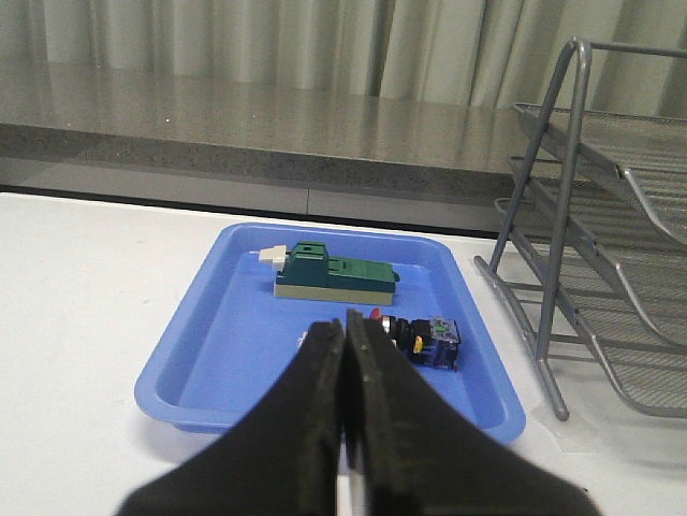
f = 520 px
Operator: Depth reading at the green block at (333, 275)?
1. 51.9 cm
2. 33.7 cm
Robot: 1
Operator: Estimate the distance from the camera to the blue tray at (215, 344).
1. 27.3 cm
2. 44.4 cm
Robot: 2
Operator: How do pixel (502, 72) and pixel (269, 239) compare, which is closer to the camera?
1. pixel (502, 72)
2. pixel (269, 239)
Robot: 2
